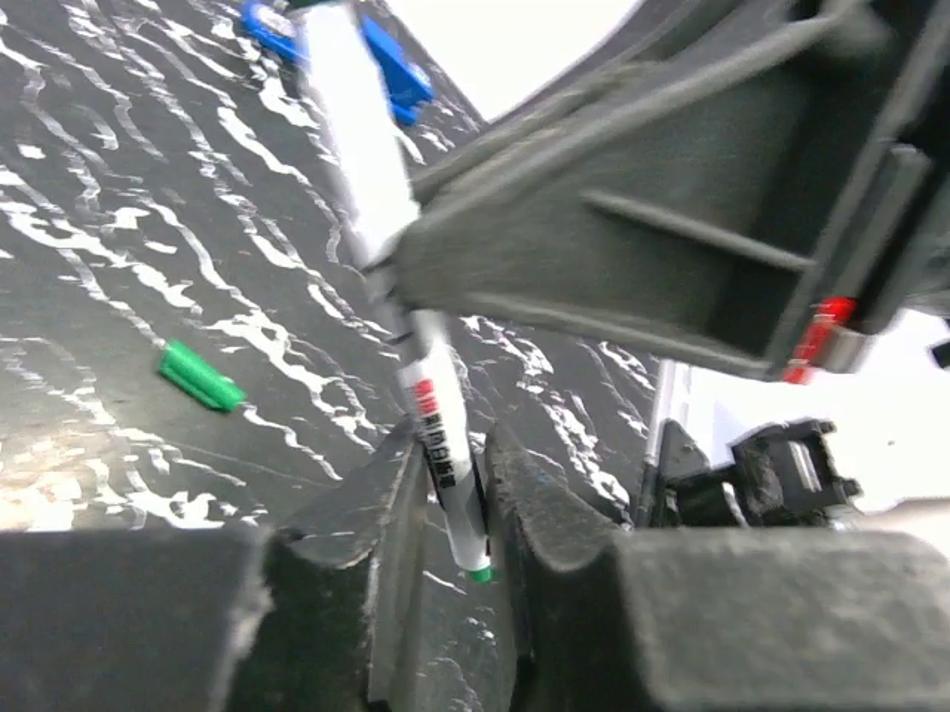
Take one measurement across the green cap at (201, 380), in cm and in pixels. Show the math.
Physical size ≈ 4.0 cm
Opposite edges: (164, 353), (236, 406)
Size in the image = sqrt((236 - 164)^2 + (406 - 353)^2) = 89 px
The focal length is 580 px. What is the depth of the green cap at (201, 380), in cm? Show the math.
Depth = focal length * physical size / size in the image = 580 * 4.0 / 89 = 26.1 cm
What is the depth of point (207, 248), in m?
0.31
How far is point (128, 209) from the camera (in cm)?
29.1
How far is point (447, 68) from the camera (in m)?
0.59
